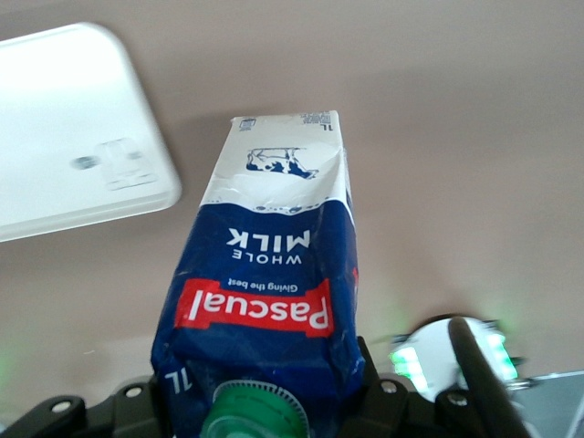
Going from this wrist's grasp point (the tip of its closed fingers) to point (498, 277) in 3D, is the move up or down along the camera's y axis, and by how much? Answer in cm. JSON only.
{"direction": "down", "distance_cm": 3.4}

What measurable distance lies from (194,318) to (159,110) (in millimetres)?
354

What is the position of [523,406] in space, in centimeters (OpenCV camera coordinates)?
(52.2, 42.4, 79.7)

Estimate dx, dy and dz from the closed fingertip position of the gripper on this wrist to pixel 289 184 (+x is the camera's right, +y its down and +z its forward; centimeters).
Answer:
(0.9, -7.8, 1.6)

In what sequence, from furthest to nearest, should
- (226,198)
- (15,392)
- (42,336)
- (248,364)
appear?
(15,392) > (42,336) > (226,198) > (248,364)

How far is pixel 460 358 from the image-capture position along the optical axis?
1.829 feet

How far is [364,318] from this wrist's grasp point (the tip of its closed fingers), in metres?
0.486

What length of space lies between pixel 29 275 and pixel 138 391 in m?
0.565

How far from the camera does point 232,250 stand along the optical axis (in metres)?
0.143

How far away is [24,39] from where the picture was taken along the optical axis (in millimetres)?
362

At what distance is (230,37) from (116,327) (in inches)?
20.24

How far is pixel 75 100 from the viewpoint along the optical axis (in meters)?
0.396

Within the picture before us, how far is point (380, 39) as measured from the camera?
37.3 cm

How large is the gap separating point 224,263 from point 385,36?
1.111 feet

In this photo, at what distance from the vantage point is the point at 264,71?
15.28 inches

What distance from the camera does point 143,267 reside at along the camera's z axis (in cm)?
54.0

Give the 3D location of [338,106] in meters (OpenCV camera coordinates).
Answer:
(0.052, -0.133, 0.411)

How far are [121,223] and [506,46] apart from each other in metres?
0.523

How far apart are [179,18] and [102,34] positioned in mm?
81

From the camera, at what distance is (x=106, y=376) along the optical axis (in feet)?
2.287

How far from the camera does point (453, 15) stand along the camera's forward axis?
1.188 feet

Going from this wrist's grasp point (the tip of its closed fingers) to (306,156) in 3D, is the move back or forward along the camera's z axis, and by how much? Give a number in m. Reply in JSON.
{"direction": "forward", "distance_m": 0.037}

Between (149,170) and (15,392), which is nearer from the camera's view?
(149,170)

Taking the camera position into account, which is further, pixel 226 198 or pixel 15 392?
pixel 15 392

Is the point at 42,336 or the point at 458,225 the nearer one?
the point at 458,225

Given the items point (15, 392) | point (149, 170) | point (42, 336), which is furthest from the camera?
point (15, 392)

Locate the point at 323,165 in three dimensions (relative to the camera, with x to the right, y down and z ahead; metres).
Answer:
(0.016, -0.030, 0.192)
